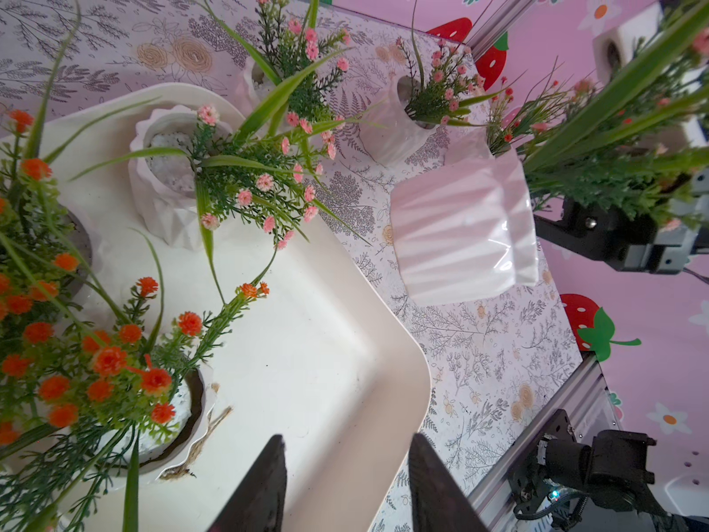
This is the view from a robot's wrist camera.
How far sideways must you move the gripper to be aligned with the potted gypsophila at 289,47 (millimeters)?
47 mm to the left
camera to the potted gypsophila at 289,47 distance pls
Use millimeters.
227 mm
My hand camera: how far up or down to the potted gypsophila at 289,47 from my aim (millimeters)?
131 mm up
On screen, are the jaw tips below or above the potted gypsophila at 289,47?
below
